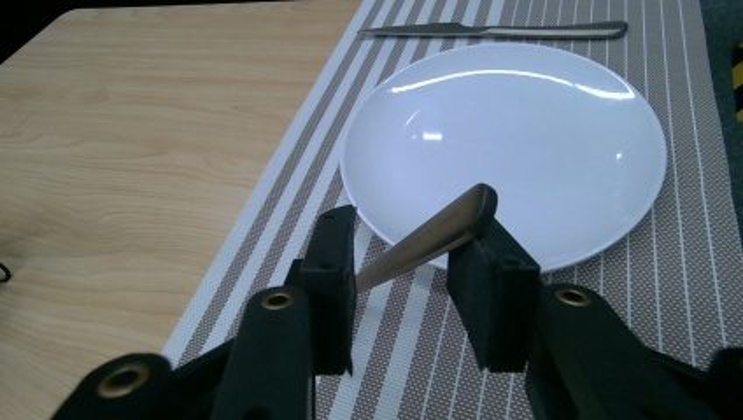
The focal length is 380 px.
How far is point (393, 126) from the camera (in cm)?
29.0
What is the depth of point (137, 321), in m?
0.250
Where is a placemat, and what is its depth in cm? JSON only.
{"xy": [666, 277], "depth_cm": 19.9}
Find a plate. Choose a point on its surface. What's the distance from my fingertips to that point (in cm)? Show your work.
Where the fingertips would meet: at (401, 232), depth ~ 11.2 cm
Plate: at (514, 118), depth ~ 27.7 cm
Forward = object depth - fingertip depth = 27.7 - 11.2 = 16.5 cm
Right of the fingertips ~ 9.6 cm
Down from the fingertips ~ -7.3 cm
Straight-line distance = sqrt(forward**2 + right**2 + down**2) = sqrt(16.5**2 + 9.6**2 + (-7.3)**2) = 20.4 cm
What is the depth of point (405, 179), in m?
0.265
